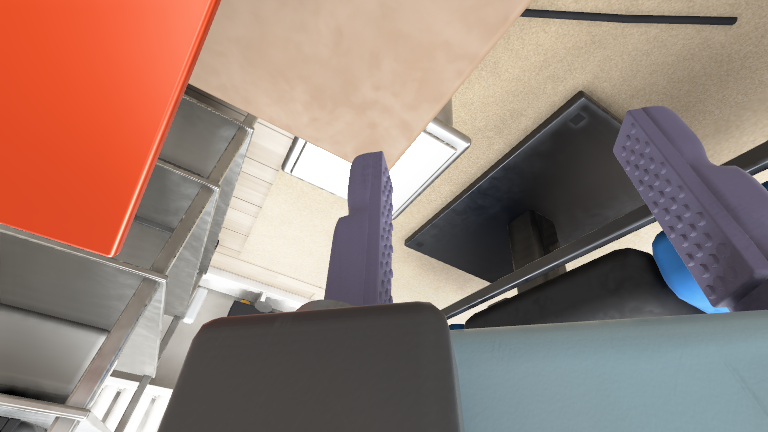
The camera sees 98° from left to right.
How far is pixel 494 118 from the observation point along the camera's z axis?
125.1 centimetres

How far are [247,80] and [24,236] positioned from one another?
709mm

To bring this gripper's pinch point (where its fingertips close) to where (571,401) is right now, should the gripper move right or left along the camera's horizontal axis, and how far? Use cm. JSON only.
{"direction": "right", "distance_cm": 2.3}

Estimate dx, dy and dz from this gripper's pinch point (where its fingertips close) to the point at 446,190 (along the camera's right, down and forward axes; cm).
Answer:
(28.6, -10.1, 144.6)

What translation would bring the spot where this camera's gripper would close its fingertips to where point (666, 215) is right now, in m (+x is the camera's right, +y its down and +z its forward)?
(0.070, 0.017, -0.031)

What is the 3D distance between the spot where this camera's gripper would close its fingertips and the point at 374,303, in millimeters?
55

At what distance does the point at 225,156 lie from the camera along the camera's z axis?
3.468ft

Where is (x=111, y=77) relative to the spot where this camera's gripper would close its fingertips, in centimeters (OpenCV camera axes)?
(-18.3, -7.5, 10.8)

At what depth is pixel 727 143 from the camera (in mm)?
1228

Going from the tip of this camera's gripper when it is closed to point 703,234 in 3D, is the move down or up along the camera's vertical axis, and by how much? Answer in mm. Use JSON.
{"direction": "down", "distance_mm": 21}

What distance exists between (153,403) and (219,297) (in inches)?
29.21

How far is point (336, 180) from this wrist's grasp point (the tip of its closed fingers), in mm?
754

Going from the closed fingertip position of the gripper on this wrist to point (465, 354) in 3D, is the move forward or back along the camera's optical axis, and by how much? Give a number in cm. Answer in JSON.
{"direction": "back", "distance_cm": 6.5}

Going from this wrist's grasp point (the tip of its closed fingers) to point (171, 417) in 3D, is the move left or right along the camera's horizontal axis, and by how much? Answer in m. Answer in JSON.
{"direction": "left", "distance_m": 0.024}

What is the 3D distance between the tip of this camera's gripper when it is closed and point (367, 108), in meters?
0.276

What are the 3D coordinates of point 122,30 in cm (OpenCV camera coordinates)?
(-17.0, -12.1, 22.0)

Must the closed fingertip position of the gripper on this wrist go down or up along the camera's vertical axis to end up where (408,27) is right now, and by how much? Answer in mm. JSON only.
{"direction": "up", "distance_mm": 153}

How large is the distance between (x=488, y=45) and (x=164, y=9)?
256 mm

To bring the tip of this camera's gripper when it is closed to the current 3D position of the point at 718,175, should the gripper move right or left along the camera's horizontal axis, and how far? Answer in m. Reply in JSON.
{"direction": "right", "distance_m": 0.074}

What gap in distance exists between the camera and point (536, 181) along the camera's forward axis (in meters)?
1.413
